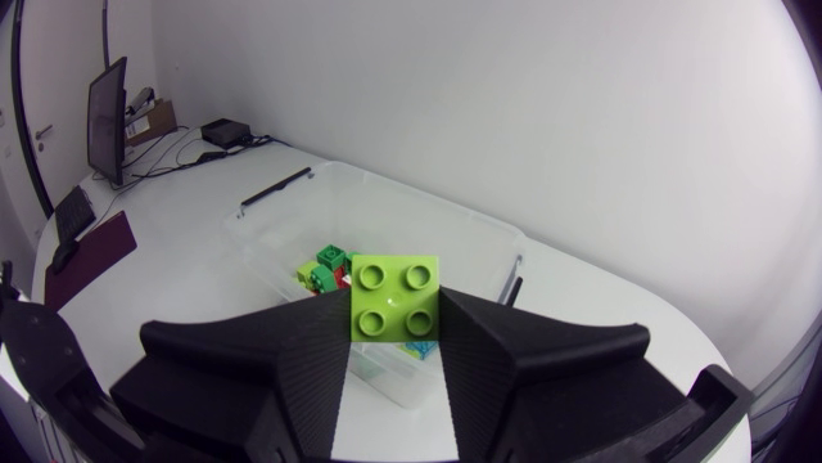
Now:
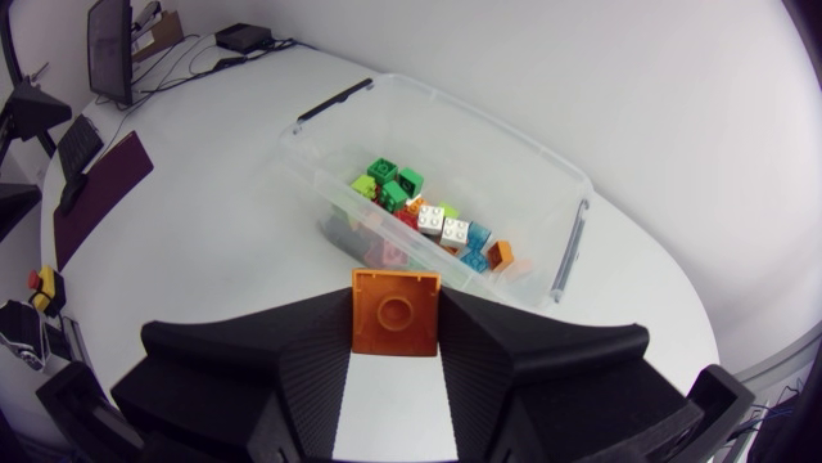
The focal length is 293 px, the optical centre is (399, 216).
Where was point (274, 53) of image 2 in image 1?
[251, 149]
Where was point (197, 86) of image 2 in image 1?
[181, 177]
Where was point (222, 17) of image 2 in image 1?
[209, 111]
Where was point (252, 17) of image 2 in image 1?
[234, 113]
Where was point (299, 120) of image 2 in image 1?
[242, 205]
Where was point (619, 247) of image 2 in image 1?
[597, 301]
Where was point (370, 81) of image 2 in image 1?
[309, 170]
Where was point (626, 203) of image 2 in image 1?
[600, 256]
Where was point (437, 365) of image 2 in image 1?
[387, 441]
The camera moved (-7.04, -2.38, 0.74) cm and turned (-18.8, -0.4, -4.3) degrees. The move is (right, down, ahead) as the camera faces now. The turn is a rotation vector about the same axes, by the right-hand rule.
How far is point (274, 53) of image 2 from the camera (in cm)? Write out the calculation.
Same point in image 1: (251, 149)
Lens distortion: too large to triangulate
Depth by eye: about 73.5 cm
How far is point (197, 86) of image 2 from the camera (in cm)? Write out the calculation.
Same point in image 1: (181, 177)
Lens distortion: too large to triangulate
Depth by eye: about 62.4 cm
